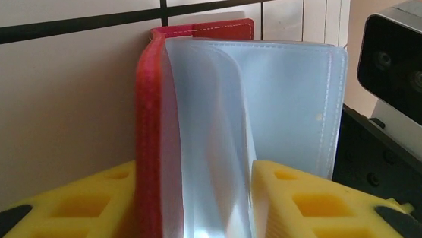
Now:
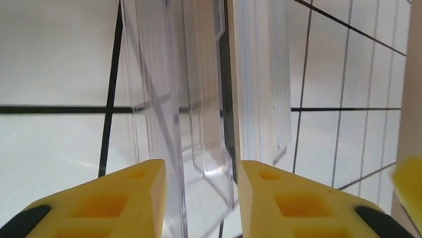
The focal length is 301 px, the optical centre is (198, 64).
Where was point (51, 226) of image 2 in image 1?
on the gripper
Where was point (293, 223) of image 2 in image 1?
on the gripper
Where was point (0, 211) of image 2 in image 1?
out of view
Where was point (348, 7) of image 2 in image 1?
out of view
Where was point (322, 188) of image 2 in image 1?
on the gripper
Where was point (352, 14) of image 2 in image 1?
out of view
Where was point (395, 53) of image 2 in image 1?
out of view
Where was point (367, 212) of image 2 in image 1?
on the gripper
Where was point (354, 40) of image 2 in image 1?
out of view
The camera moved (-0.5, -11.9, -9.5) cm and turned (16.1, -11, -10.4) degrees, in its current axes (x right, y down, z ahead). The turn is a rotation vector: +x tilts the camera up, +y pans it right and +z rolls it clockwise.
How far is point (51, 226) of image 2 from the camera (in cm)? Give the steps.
In image 1: it moves with the camera, so can't triangulate
Estimated depth ≈ 5.7 cm
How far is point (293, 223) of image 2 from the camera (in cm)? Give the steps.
In image 1: it moves with the camera, so can't triangulate
Estimated depth ≈ 5.7 cm
